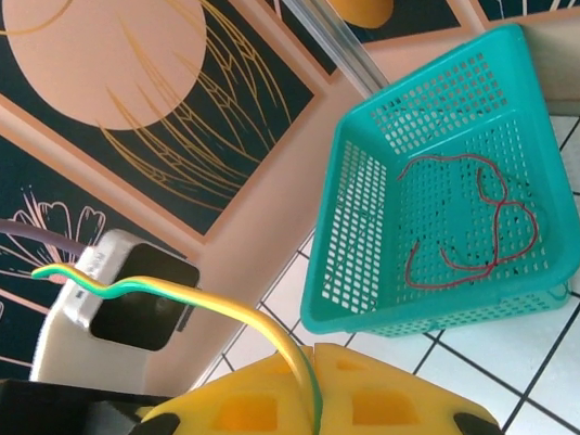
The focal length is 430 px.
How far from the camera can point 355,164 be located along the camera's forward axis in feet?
1.940

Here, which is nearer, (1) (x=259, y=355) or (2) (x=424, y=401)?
(2) (x=424, y=401)

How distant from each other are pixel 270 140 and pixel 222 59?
149 mm

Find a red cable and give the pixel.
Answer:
(498, 230)

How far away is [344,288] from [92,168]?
1.304 ft

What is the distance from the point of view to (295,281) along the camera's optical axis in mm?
654

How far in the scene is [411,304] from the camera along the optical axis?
1.154 ft

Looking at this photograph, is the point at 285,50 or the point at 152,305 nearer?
the point at 152,305

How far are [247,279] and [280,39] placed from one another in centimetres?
40.4

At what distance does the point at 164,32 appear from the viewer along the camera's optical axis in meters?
0.614

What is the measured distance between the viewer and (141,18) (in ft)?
1.959

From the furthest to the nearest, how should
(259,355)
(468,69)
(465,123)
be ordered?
1. (259,355)
2. (465,123)
3. (468,69)

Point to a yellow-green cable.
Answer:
[230,309]

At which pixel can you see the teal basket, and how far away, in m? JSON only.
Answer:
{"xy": [436, 130], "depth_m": 0.594}

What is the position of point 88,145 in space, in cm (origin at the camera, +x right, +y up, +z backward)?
(-28.3, 10.1, -60.7)

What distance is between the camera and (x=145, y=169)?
64.9 centimetres

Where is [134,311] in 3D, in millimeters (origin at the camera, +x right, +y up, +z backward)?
(-66, -40, -185)

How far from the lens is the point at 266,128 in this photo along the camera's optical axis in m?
0.715

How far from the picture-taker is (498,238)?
17.62 inches

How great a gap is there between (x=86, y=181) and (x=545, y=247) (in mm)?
584
